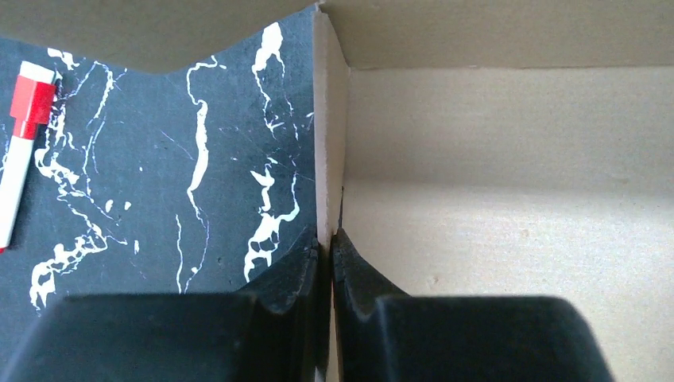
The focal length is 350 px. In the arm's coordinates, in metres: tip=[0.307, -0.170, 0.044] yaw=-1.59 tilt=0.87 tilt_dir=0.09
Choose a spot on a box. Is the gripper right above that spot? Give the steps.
Box: at (494, 103)
Going straight down, the gripper lands at: (332, 228)
Error right in the image ≈ 0.076 m
Error up in the image ≈ 0.059 m
Image right, in the arm's axes = (cos(yaw), sin(yaw)) = (cos(-1.59), sin(-1.59)) = (-0.019, -1.000)
Image up, in the arm's axes = (-sin(yaw), cos(yaw)) = (1.000, -0.019)
Move = error right × image right + error up × image up = 0.076 × (-0.019, -1.000) + 0.059 × (1.000, -0.019) = (0.058, -0.077) m
Goal = tip + move = (0.307, -0.170) + (0.058, -0.077) = (0.365, -0.247) m
Length of the move = √(0.058² + (-0.077)²) = 0.096 m
Lined up (within 0.02 m)? 0.096 ≥ 0.02, so no
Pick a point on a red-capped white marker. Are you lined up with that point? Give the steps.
Red-capped white marker: at (36, 89)
Going straight down, the gripper lands at: (332, 228)
Error right in the image ≈ -0.163 m
Error up in the image ≈ 0.075 m
Image right, in the arm's axes = (cos(yaw), sin(yaw)) = (cos(-1.59), sin(-1.59)) = (-0.019, -1.000)
Image up, in the arm's axes = (-sin(yaw), cos(yaw)) = (1.000, -0.019)
Move = error right × image right + error up × image up = -0.163 × (-0.019, -1.000) + 0.075 × (1.000, -0.019) = (0.078, 0.162) m
Goal = tip + move = (0.307, -0.170) + (0.078, 0.162) = (0.385, -0.008) m
Length of the move = √(0.078² + 0.162²) = 0.180 m
Lined up (within 0.02 m)? 0.180 ≥ 0.02, so no
